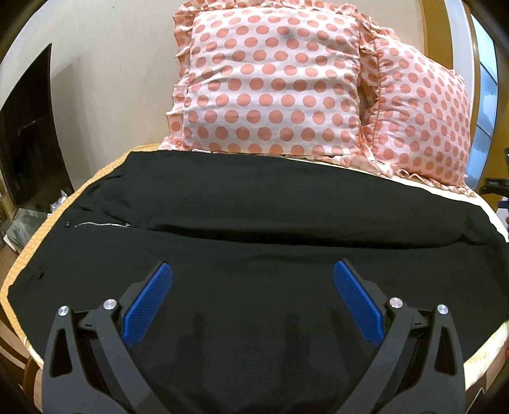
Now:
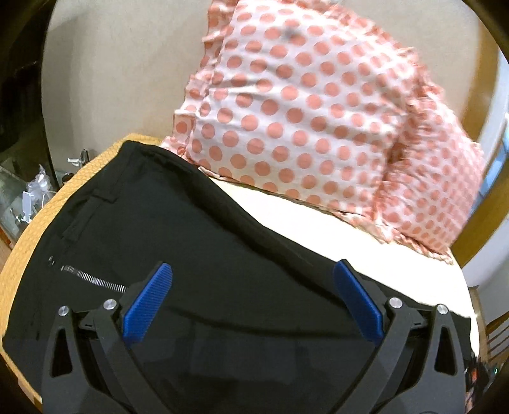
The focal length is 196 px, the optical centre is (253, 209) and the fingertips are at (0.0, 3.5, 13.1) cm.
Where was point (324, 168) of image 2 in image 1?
[295, 118]
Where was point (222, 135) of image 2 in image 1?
[203, 116]
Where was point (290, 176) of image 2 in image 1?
[268, 133]
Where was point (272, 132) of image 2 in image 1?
[242, 102]
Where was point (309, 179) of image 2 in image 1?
[285, 131]
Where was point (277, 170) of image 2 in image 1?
[255, 131]
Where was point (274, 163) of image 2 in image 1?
[251, 126]
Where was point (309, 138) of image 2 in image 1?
[273, 97]
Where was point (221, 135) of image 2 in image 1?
[203, 116]
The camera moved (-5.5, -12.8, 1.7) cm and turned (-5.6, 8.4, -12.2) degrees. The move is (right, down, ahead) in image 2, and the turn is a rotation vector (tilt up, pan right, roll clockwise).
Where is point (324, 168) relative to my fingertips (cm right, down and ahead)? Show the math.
Match in image 1: (295, 118)
Lens distortion: too large to triangulate
Estimated depth ≈ 33.9 cm
Right of the camera ≈ 12.9 cm
Down from the camera ≈ -7.5 cm
Offset = (right, down, depth) - fingertips = (12.9, -7.5, 33.9) - (0.0, 3.5, 13.1) = (12.9, -11.0, 20.8) cm
If I closed now, would that point be between the fingertips? no
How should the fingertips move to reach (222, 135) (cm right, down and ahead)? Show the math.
Match in image 1: (203, 116)
Lens distortion: too large to triangulate
Estimated depth ≈ 31.9 cm
Right of the camera ≈ -5.5 cm
Down from the camera ≈ -12.7 cm
Offset = (right, down, depth) - fingertips = (-5.5, -12.7, 31.9) - (0.0, 3.5, 13.1) = (-5.5, -16.2, 18.8) cm
If I closed now, would that point be between the fingertips? no
